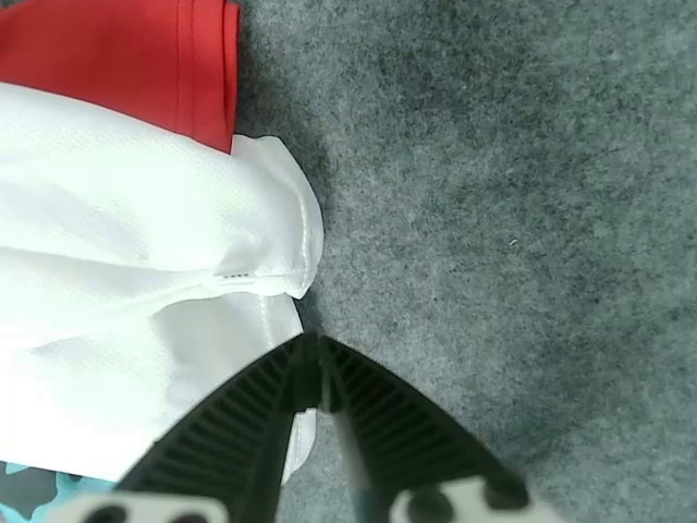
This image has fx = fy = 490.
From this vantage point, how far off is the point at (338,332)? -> approx. 237 millimeters
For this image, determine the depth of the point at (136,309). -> approx. 153 millimeters
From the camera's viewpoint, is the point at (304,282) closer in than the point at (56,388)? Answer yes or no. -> no
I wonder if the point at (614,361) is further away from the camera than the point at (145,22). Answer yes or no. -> yes
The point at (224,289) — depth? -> approx. 164 millimeters
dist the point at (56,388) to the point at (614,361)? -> approx. 232 millimeters
